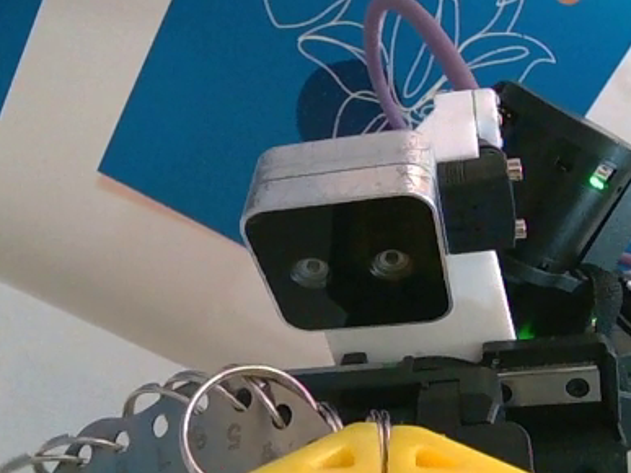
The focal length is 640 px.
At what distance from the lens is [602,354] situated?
0.168m

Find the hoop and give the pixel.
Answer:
[186, 444]

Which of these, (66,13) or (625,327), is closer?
(625,327)

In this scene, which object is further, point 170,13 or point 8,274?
point 8,274

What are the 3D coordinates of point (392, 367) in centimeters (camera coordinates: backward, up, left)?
(-17.7, -3.6, -2.1)

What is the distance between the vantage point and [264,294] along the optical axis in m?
0.738

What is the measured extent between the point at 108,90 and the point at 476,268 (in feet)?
1.908

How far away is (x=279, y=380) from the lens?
166 millimetres

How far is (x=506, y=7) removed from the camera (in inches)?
23.87

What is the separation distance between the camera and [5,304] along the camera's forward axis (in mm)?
659

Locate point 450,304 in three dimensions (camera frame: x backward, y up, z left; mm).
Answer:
(-158, -17, -34)

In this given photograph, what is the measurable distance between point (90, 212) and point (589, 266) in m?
0.598

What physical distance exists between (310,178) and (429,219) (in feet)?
0.090

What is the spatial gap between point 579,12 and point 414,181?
0.565 m

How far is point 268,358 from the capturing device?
0.765 meters

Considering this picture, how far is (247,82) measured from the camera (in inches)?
25.86

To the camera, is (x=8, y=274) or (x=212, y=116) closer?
(x=212, y=116)

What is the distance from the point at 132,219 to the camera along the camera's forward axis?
0.721 metres
